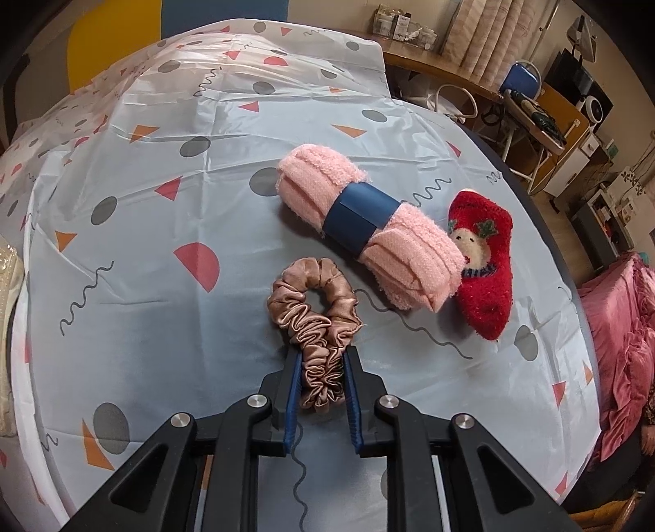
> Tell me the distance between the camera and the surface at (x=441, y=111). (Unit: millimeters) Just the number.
575
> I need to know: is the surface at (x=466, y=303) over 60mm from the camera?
Yes
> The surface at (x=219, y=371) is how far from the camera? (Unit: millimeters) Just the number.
117
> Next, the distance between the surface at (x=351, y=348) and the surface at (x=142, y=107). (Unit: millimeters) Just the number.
321
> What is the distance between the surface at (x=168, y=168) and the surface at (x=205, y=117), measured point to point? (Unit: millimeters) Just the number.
82
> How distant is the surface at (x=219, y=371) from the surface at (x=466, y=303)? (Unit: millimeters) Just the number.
144
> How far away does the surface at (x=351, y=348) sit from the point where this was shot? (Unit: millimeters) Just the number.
114
